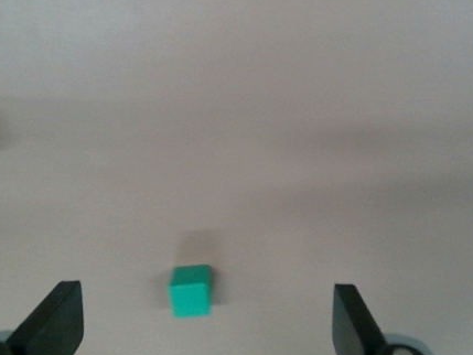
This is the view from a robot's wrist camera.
Horizontally speaking, is the small matte green cube @ [190, 286] right of the tool tip? (Y/N) N
camera to the small matte green cube @ [190, 286] distance pls It's 56 cm away.
